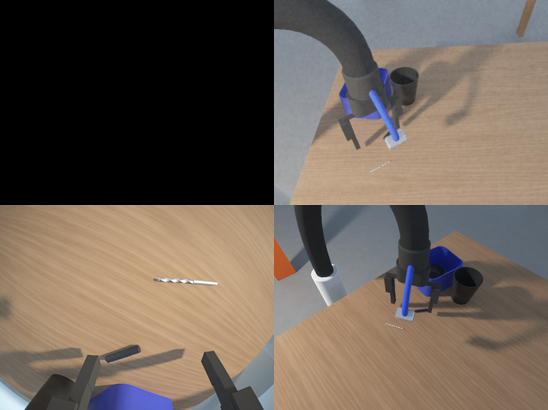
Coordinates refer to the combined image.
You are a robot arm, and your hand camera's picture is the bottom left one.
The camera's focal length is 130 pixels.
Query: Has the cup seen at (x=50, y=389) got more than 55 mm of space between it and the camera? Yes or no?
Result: yes
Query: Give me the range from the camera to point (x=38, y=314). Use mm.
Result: about 119 mm
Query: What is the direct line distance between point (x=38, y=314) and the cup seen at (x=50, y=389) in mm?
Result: about 109 mm
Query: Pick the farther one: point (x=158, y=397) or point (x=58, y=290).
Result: point (x=158, y=397)
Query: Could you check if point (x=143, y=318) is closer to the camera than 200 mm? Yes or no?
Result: yes
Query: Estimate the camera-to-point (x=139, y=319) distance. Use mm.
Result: about 118 mm
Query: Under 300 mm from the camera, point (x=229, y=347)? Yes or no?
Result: yes
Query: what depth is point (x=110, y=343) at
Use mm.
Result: about 130 mm
